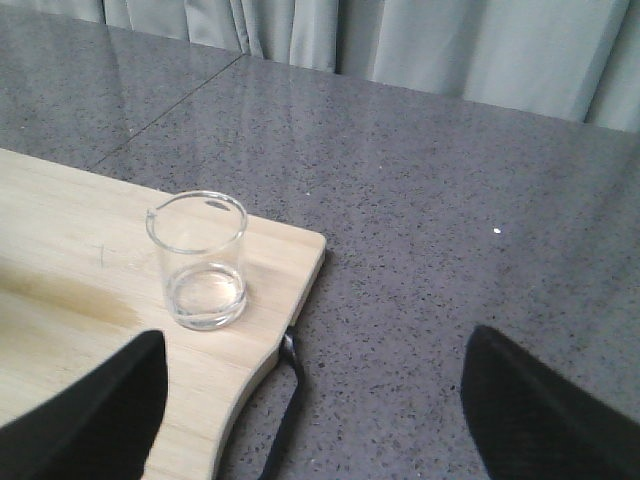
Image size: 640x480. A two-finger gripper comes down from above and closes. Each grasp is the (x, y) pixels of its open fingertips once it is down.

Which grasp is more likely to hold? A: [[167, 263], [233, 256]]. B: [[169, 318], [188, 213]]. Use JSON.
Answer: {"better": "B", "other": "too_narrow"}

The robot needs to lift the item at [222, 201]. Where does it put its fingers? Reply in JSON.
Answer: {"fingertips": [[130, 268], [266, 252]]}

